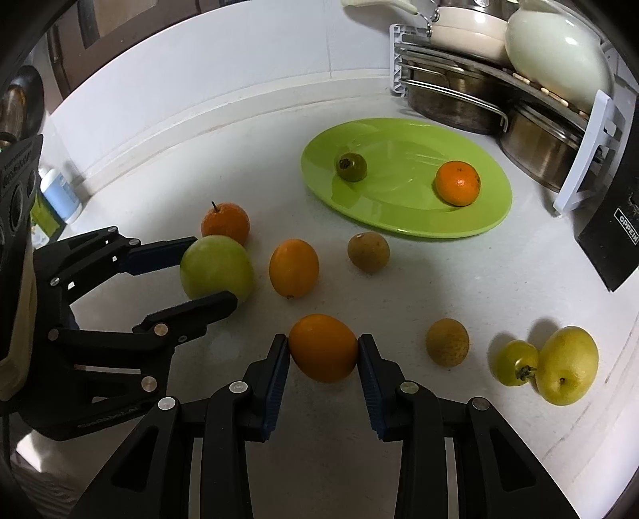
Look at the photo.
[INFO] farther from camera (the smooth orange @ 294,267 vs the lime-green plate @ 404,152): The lime-green plate.
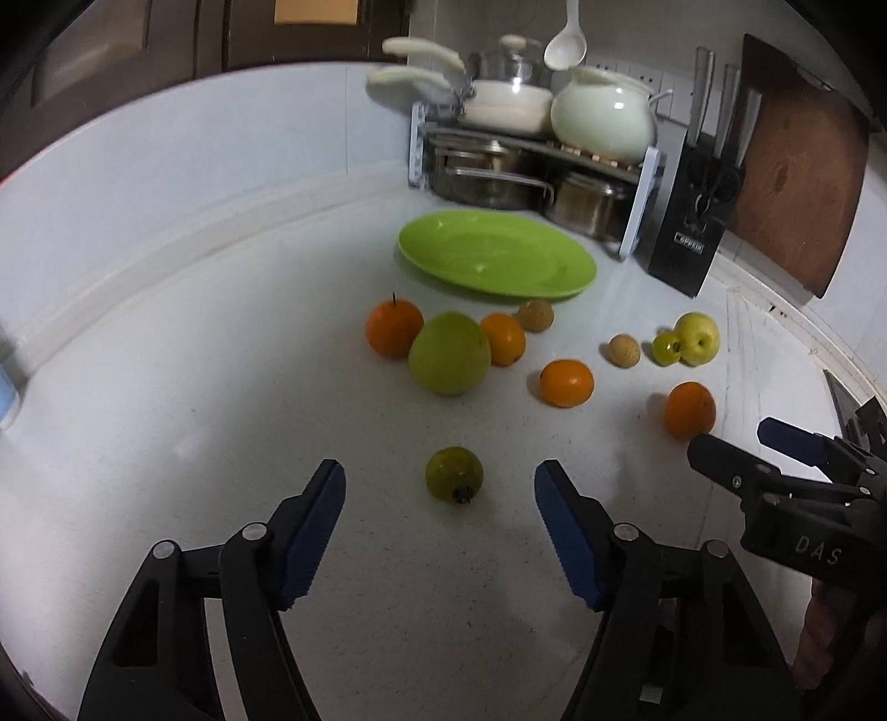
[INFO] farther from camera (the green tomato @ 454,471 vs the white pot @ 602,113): The white pot.
